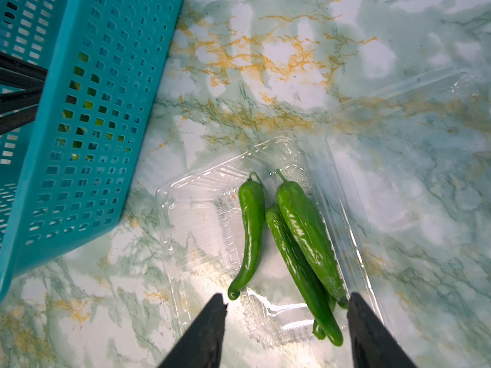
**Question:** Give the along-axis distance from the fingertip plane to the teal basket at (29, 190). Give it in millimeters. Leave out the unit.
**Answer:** 79

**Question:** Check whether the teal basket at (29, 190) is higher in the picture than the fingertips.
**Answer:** yes

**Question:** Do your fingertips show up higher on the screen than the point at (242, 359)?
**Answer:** yes

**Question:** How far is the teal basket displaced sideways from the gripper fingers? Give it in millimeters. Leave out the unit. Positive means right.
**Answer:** -179

